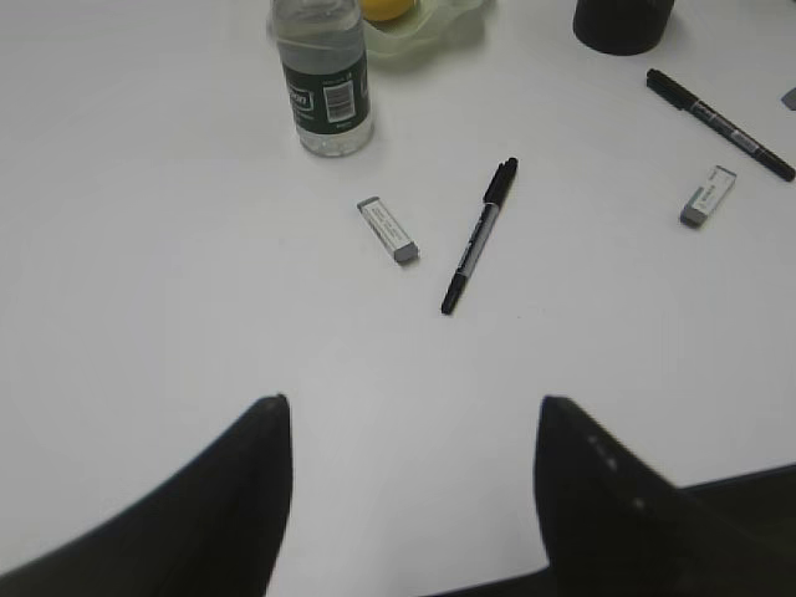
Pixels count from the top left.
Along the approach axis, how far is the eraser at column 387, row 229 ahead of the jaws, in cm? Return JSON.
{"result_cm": 29.8}
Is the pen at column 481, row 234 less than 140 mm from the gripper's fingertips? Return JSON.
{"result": false}
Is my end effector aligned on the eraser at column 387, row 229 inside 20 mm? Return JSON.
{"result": false}
